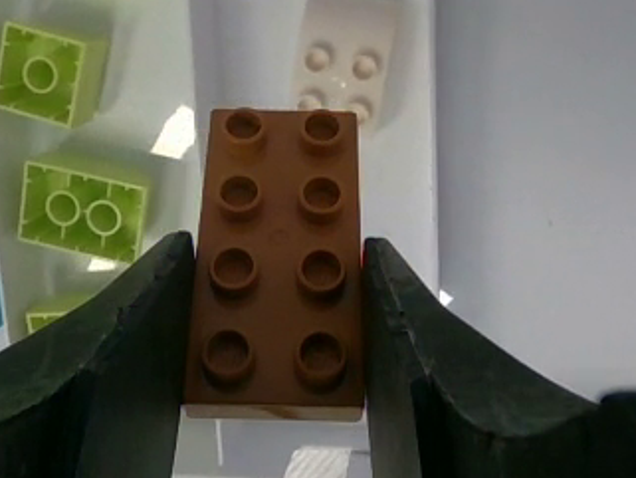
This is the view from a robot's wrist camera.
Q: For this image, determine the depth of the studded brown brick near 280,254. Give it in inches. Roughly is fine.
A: Somewhere near 6in.
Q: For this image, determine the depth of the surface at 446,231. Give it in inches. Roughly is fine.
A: Somewhere near 11in.
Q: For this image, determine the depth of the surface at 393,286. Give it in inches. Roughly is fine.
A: Somewhere near 5in.
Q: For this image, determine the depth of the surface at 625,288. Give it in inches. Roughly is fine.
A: Somewhere near 11in.
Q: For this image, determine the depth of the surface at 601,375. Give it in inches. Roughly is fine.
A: Somewhere near 12in.
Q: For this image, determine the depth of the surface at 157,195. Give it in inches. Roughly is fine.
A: Somewhere near 12in.
